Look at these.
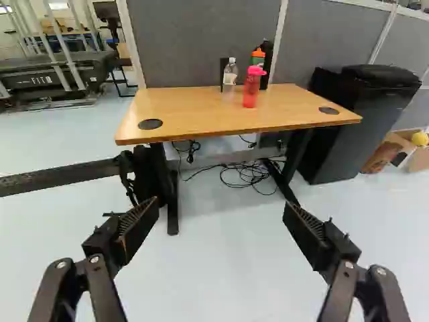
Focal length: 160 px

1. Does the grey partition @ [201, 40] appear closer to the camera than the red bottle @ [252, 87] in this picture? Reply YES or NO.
NO
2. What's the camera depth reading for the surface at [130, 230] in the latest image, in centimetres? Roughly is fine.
13 cm
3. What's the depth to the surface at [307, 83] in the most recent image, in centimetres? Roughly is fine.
123 cm
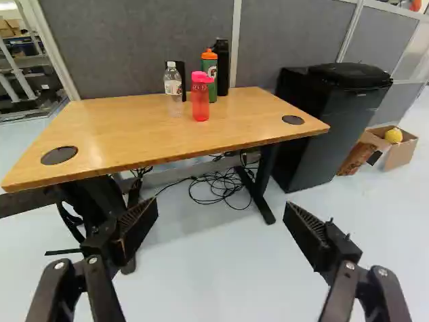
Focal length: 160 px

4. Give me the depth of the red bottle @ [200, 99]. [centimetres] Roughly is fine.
62 cm
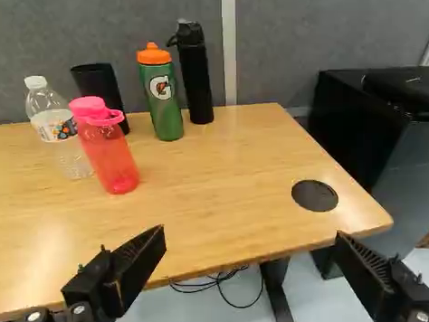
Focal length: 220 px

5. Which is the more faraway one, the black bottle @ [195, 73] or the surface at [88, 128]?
the black bottle @ [195, 73]
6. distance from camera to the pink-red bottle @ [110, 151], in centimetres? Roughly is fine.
40 cm
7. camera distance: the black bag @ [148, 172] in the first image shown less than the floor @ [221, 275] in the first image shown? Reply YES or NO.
NO
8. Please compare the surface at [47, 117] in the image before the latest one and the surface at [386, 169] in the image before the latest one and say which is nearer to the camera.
the surface at [386, 169] in the image before the latest one
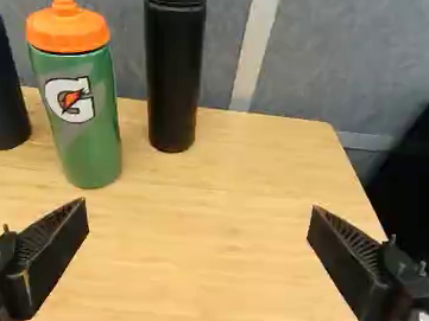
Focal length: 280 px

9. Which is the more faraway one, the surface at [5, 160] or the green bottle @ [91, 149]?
the surface at [5, 160]
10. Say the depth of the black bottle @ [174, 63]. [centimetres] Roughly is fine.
33 cm
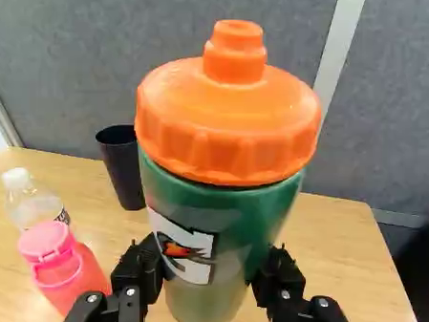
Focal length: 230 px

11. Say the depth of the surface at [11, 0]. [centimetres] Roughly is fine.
52 cm
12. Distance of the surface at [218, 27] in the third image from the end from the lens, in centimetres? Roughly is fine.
71 cm
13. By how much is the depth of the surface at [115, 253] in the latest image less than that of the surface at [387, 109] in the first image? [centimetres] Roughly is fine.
56 cm
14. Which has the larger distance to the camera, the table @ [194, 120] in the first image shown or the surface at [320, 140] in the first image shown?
the surface at [320, 140] in the first image shown
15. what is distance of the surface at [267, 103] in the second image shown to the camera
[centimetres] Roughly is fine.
85 cm
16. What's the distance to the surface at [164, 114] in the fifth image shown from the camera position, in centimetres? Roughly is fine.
7 cm
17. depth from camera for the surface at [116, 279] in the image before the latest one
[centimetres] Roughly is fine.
29 cm
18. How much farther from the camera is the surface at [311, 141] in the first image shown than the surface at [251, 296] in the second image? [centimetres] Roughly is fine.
53 cm
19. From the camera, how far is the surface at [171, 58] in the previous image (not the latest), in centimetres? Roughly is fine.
32 cm
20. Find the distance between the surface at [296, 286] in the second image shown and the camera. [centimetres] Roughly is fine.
75 cm
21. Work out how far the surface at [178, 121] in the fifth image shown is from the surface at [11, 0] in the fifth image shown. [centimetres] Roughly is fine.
71 cm
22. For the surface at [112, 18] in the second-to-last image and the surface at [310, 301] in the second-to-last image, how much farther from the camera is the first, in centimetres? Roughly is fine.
14 cm
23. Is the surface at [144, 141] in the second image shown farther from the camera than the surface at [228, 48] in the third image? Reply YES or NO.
NO
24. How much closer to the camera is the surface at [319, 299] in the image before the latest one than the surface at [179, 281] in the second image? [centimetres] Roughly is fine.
47 cm
